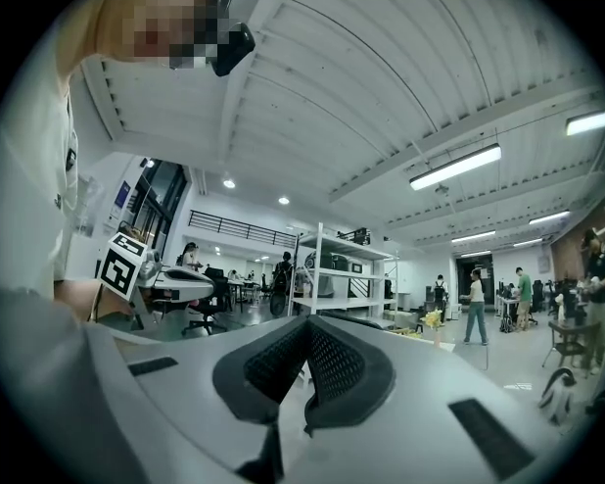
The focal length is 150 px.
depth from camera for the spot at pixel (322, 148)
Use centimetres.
177 cm
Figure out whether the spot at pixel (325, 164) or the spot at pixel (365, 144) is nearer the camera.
The spot at pixel (365, 144)
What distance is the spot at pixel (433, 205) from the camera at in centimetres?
245 cm
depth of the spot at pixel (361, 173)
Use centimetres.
211 cm
